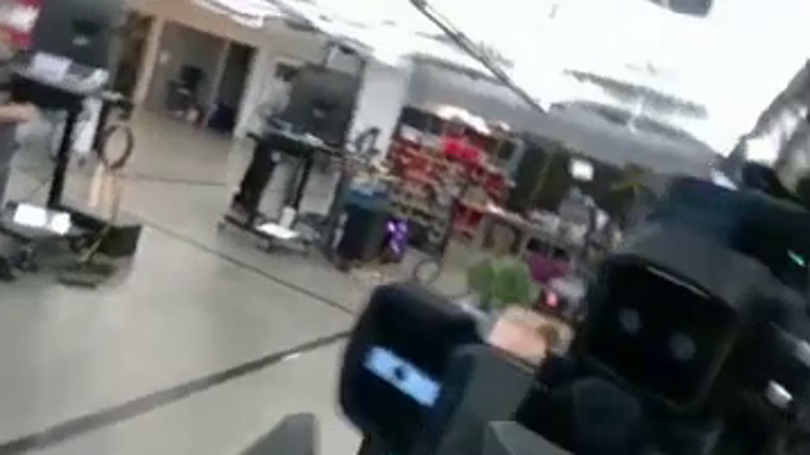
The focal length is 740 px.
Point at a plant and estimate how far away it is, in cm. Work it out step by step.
Position in the image: (498, 277)
Edge pixels: (471, 289), (529, 277)
Size in the image = √((529 − 471)² + (289 − 277)²) = 59 px
Physical size ≈ 15.1 cm
Depth = focal length × physical size / size in the image = 740 × 15.1 / 59 = 189.4 cm
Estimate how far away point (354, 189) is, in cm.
553.7
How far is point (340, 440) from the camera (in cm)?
311.6
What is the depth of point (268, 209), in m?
5.688
